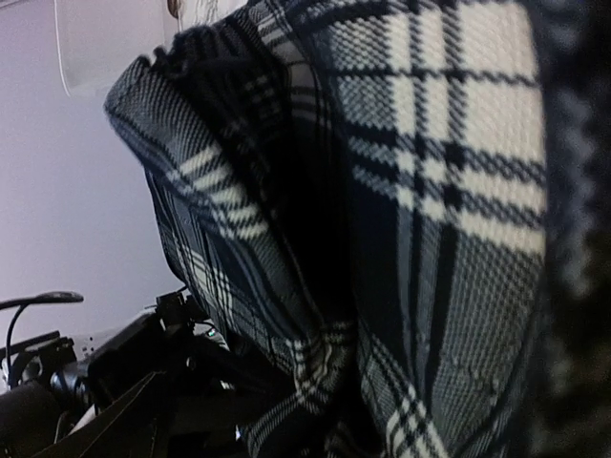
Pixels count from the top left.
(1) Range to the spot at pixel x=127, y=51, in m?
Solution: 0.372m.
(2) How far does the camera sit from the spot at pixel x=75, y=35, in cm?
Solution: 31.1cm.
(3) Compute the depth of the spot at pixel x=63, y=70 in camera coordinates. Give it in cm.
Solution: 32.1cm.
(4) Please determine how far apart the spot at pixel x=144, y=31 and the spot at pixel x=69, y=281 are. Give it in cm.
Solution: 58.4cm.
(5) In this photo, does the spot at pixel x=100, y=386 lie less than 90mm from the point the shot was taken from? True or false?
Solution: False.
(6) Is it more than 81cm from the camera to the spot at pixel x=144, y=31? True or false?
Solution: False.
